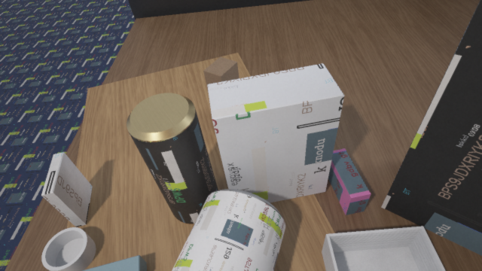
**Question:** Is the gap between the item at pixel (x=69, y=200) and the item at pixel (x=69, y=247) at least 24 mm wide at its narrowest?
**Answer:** no

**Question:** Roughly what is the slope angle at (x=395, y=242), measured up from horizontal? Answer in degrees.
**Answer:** 90

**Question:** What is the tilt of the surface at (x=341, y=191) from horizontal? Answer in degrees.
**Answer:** 90

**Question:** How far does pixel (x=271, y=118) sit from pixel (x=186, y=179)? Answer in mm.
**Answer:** 88

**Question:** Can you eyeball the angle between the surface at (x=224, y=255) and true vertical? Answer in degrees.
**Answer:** 82

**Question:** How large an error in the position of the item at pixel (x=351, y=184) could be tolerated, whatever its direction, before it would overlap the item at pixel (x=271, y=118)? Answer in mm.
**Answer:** 9

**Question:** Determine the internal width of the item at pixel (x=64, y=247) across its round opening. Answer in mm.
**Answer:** 35

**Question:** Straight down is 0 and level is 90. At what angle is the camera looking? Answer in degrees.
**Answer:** 44

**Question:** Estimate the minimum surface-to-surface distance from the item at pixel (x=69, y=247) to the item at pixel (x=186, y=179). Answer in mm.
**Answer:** 81

